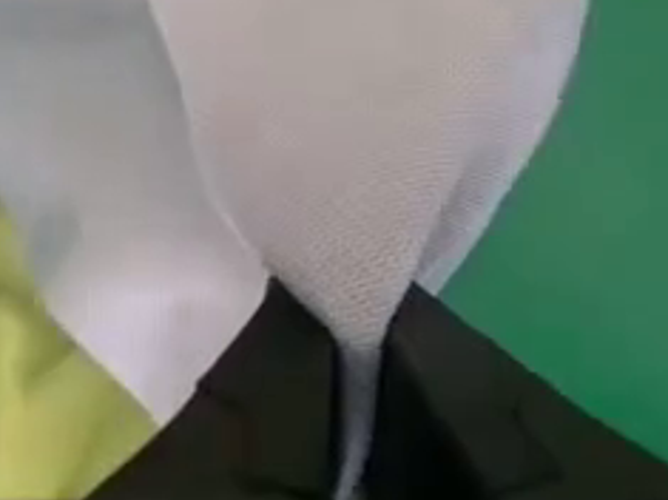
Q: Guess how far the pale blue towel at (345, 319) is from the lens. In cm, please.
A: Close to 9.0 centimeters.
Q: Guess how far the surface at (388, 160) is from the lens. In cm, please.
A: Close to 10.6 centimeters.
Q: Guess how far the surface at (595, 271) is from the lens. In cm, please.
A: Close to 27.6 centimeters.
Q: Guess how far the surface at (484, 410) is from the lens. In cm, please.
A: Close to 7.1 centimeters.
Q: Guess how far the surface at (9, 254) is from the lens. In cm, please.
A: Close to 23.1 centimeters.
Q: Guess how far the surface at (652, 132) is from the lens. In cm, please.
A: Close to 26.6 centimeters.
